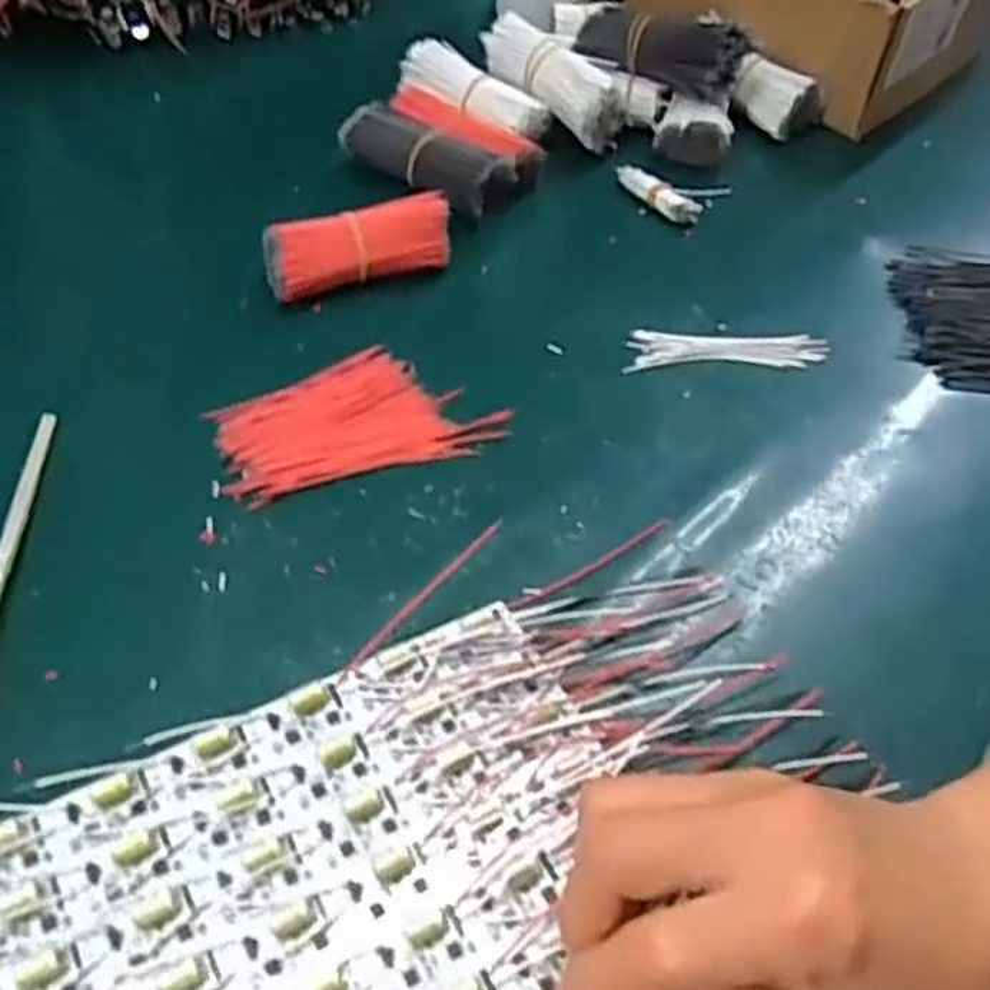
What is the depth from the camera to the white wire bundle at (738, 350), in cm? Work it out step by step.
Edges: (628, 348), (829, 348)
Real size across the line of sight ≈ 9.8 cm
Apparent size = 829 - 628 = 201 px
Focal length ≈ 1010 px
Distance from the camera = focal length × real size / apparent size = 1010 × 9.8 / 201 = 49.2 cm
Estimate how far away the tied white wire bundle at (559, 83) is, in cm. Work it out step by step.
Edges: (491, 26), (620, 130)
Real size across the line of sight ≈ 9.5 cm
Apparent size = √((620 - 491)² + (130 - 26)²) = 166 px
Distance from the camera = focal length × real size / apparent size = 1010 × 9.5 / 166 = 57.8 cm
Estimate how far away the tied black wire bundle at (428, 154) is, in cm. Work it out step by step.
Edges: (342, 123), (509, 198)
Real size across the line of sight ≈ 9.9 cm
Apparent size = √((509 - 342)² + (198 - 123)²) = 183 px
Distance from the camera = focal length × real size / apparent size = 1010 × 9.9 / 183 = 54.6 cm
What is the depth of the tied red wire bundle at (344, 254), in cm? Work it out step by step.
Edges: (264, 266), (448, 227)
Real size across the line of sight ≈ 9.2 cm
Apparent size = √((448 - 264)² + (266 - 227)²) = 188 px
Distance from the camera = focal length × real size / apparent size = 1010 × 9.2 / 188 = 49.4 cm
